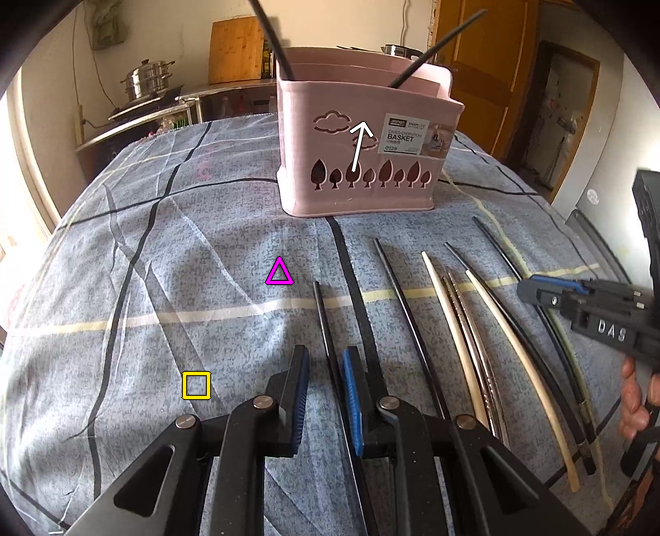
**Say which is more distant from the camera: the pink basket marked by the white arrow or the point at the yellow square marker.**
the pink basket marked by the white arrow

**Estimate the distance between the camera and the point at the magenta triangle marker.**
15.8 centimeters

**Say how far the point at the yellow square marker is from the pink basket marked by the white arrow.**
19.3 centimeters

